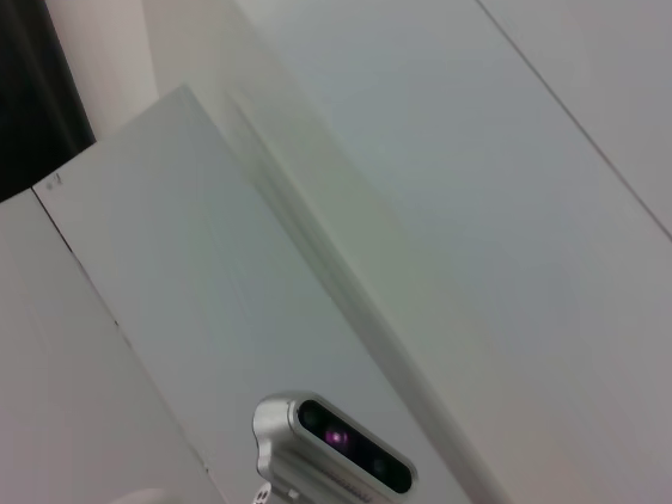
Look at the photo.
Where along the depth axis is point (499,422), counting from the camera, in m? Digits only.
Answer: 0.948
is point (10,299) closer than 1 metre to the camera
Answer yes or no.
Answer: no
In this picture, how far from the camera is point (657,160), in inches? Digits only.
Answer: 19.3
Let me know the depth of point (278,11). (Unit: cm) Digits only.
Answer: 86.9
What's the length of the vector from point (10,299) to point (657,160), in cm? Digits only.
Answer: 115.7
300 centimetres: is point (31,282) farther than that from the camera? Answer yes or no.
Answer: no
